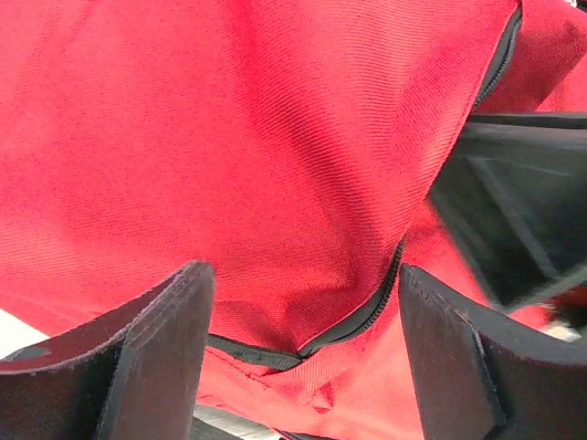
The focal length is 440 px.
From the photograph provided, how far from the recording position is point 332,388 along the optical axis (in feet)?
0.737

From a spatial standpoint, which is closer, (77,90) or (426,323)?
(426,323)

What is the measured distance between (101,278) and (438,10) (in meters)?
0.169

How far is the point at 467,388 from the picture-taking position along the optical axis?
85 millimetres

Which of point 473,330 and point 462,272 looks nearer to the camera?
point 473,330

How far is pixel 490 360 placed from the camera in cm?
7.5

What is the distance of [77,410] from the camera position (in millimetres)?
64

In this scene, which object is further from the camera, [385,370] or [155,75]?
[385,370]

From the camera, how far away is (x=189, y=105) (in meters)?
0.174

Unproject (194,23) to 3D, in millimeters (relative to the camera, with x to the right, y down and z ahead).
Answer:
(-38, -76, 169)

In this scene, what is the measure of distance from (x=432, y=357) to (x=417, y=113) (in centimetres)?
8.7

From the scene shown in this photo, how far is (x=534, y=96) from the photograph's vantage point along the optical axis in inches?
7.82

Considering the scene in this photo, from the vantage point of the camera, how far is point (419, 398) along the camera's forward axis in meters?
0.122

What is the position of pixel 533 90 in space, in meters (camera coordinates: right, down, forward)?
(0.112, -0.061, 0.197)

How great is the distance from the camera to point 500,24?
15.6 centimetres

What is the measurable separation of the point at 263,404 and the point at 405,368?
0.082 m

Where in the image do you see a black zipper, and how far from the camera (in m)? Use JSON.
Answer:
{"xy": [369, 313], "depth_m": 0.175}

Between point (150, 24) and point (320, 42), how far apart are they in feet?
0.217
